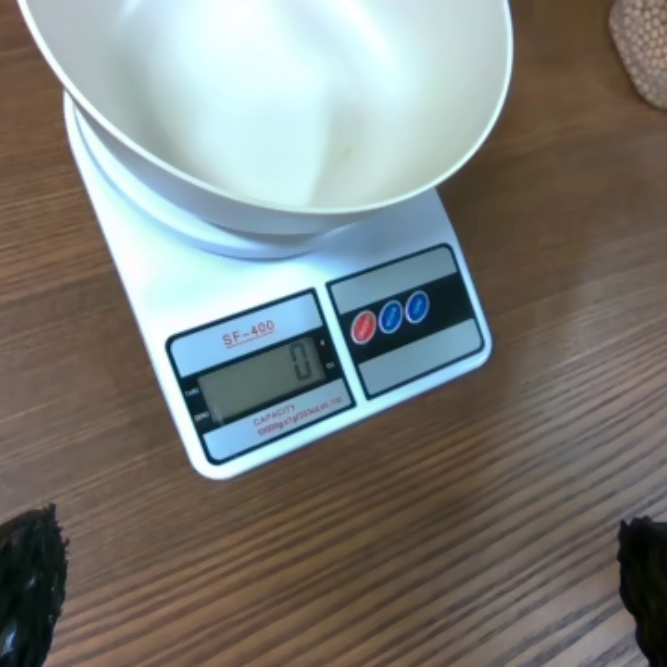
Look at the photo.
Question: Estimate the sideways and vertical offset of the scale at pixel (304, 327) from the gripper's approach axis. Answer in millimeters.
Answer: 22 millimeters to the left, 40 millimeters down.

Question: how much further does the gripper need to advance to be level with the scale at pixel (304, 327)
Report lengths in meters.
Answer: 0.165 meters.

